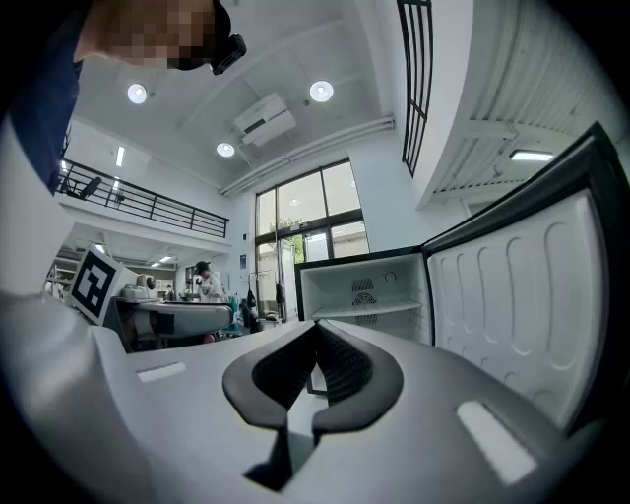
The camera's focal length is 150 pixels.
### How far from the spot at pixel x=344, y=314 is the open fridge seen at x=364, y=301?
The estimated distance from the spot at pixel x=344, y=314 to the open fridge seen at x=364, y=301 is 17.3 centimeters.

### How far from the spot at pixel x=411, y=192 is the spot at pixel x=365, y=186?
The estimated distance from the spot at pixel x=411, y=192 to the spot at pixel x=365, y=186 is 102.7 centimeters.

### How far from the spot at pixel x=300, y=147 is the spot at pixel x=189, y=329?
The estimated distance from the spot at pixel x=300, y=147 to the spot at pixel x=189, y=329 is 448.6 centimeters.

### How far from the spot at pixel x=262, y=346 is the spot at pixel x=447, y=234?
The estimated distance from the spot at pixel x=262, y=346 to the spot at pixel x=447, y=234 is 32.7 centimeters.

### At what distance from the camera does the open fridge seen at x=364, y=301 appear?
From where the picture was taken, the open fridge seen at x=364, y=301 is about 57.4 centimeters away.

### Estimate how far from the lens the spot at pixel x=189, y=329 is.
Seen from the camera, the spot at pixel x=189, y=329 lies at a depth of 11.4 centimeters.

